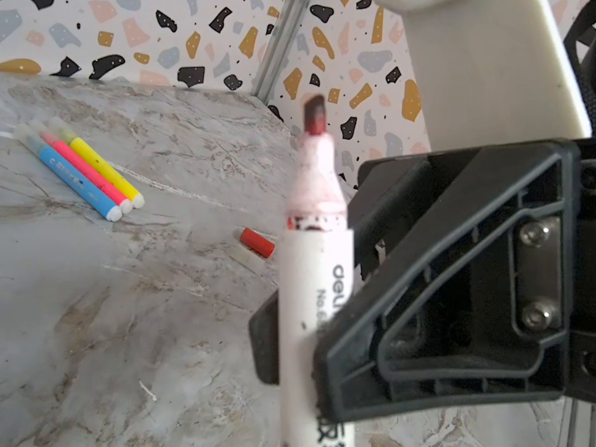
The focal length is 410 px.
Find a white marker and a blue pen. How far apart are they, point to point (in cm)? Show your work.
White marker: pixel (316, 250), depth ~ 8.2 cm
Blue pen: pixel (22, 133), depth ~ 40.2 cm
Gap across the image ~ 31.1 cm
Depth gap = 40.2 - 8.2 = 32.0 cm
Total distance = sqrt(gap across the image**2 + depth gap**2) = sqrt(31.1**2 + 32.0**2) = 44.6 cm
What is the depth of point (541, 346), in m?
0.111
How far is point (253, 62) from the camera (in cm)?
80.0
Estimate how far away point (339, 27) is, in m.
0.747
